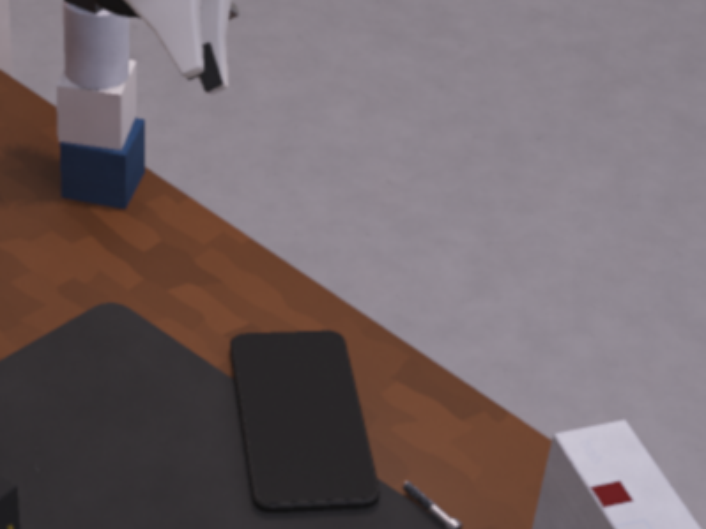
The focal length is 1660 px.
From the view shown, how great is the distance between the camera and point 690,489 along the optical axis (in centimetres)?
235.4

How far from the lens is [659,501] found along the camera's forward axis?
77.1cm

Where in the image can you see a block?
[103,170]

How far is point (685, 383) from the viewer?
2537 mm

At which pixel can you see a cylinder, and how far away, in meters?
(94, 48), 1.108 meters

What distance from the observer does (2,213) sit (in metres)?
1.165

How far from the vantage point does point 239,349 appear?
1.057 m

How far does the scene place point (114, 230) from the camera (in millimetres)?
1160
